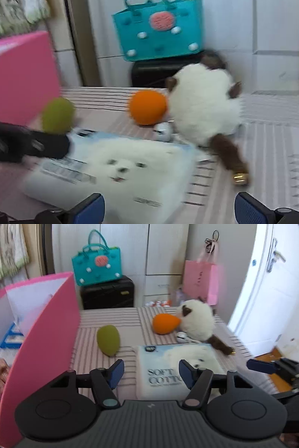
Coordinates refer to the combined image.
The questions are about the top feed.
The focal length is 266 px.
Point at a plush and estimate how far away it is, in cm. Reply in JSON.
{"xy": [204, 105], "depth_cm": 22.4}
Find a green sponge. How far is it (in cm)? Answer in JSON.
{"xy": [57, 115], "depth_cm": 27.8}
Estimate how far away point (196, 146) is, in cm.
24.6
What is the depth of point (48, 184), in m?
0.20
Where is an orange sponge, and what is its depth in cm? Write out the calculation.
Pixel: (147, 107)
Opposite edges: (147, 89), (147, 126)
Size in pixels = 126 − 89 = 37 px
Actual size ≈ 4.0 cm
Distance = focal length × actual size / size in pixels = 266 × 4.0 / 37 = 28.8 cm
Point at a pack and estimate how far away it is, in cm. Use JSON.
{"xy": [118, 172], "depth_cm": 19.7}
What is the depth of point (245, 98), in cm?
33.2
